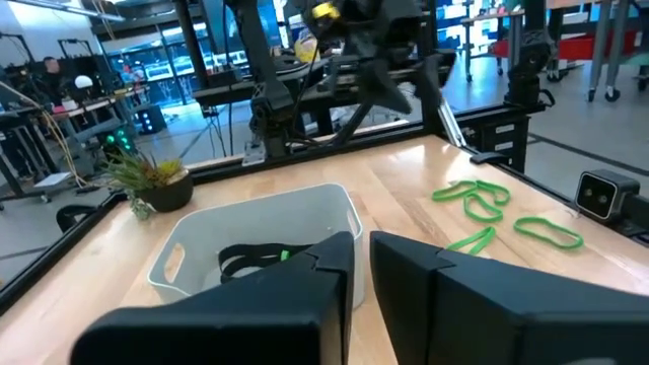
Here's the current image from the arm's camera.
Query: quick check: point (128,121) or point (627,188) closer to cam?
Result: point (627,188)
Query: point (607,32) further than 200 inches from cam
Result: no
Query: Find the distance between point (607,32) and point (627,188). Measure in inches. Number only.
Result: 165.0
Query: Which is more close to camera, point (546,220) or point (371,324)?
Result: point (371,324)
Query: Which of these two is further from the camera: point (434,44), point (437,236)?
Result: point (434,44)
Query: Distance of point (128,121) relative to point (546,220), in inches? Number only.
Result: 193.8
